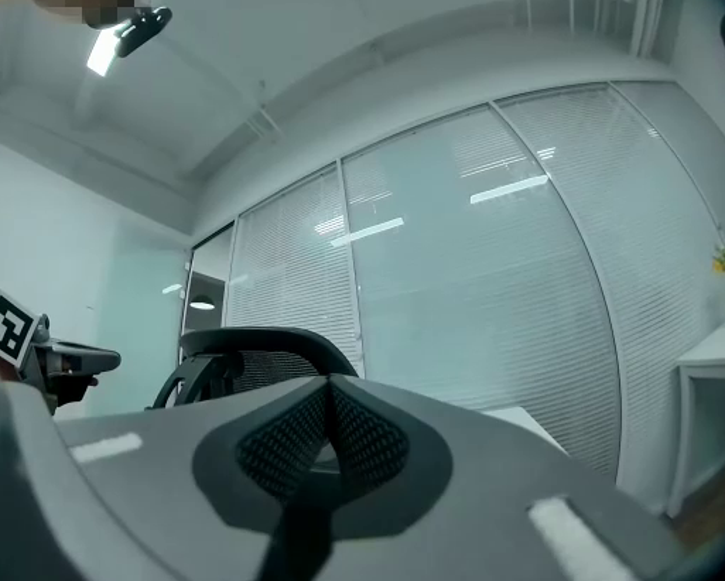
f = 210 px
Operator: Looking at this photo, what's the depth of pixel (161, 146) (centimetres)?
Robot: It's roughly 151.3 centimetres from the lens.
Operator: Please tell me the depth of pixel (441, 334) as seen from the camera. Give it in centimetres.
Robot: About 89.1 centimetres from the camera.
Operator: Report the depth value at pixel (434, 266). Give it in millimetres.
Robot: Pixel (434, 266) sits about 961 millimetres away.
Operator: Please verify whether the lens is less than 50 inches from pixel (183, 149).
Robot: No.
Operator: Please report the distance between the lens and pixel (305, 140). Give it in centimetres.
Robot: It's roughly 154.0 centimetres from the lens.
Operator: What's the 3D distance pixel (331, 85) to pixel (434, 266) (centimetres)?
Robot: Roughly 211.7 centimetres.
